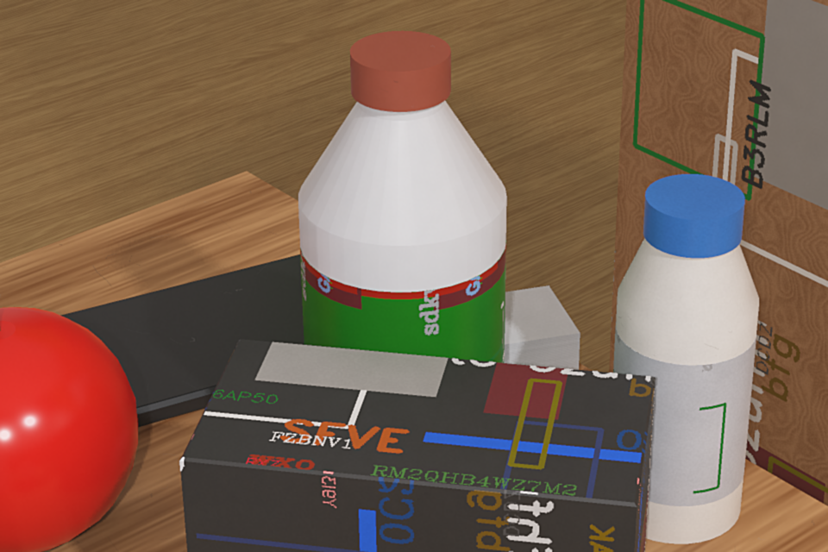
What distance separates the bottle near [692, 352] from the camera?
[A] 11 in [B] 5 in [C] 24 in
[C] 24 in

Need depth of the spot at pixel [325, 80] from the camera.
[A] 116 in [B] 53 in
[A] 116 in

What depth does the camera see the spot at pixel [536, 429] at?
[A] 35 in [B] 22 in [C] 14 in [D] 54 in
[B] 22 in

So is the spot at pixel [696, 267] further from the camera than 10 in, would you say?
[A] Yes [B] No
[A] Yes

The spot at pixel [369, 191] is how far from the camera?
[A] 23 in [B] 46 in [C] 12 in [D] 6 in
[A] 23 in

